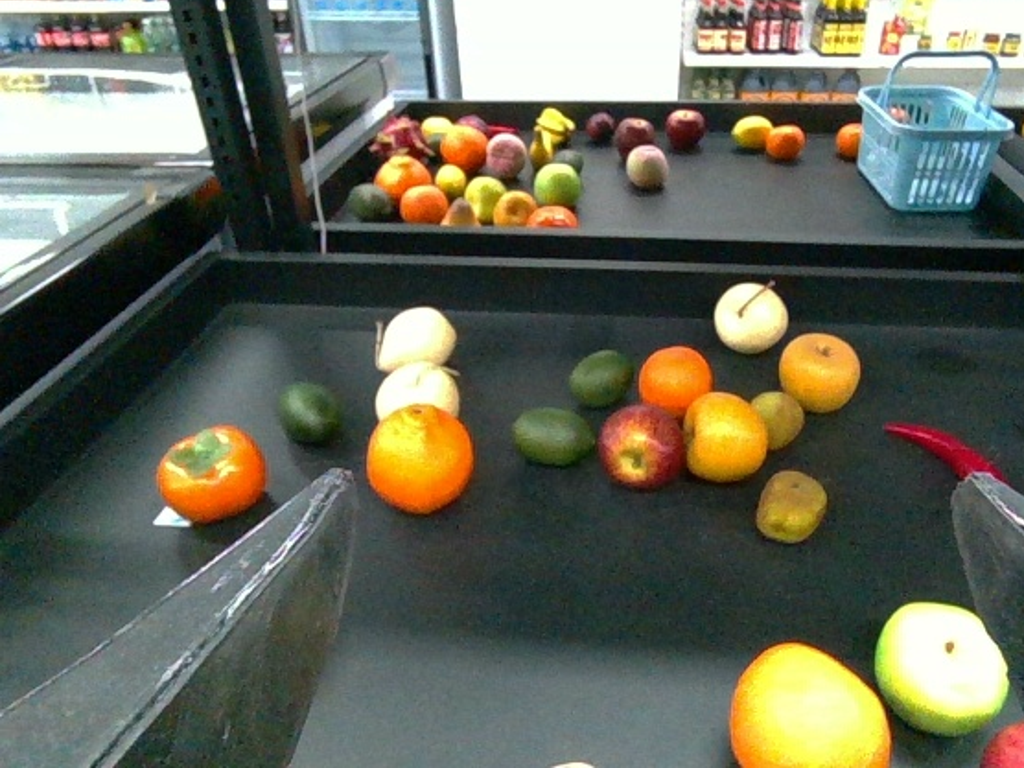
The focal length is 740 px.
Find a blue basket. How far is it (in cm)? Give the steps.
Pixel: (936, 146)
Opposite edges: (862, 131), (1013, 131)
Span in the image = 1013 - 862 = 151 px
Physical span ~ 27.8 cm
Depth = focal length * physical span / span in the image = 740 * 27.8 / 151 = 136.2 cm
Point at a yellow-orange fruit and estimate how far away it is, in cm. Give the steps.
Pixel: (807, 711)
Opposite edges: (730, 705), (883, 705)
Span in the image = 883 - 730 = 153 px
Physical span ~ 9.3 cm
Depth = focal length * physical span / span in the image = 740 * 9.3 / 153 = 45.0 cm
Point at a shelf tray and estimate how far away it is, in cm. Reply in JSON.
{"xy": [533, 623], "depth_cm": 57.8}
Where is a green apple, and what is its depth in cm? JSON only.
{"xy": [943, 669], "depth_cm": 47.9}
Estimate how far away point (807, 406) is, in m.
0.800
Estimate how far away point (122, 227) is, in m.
0.875
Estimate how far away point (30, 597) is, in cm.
60.4
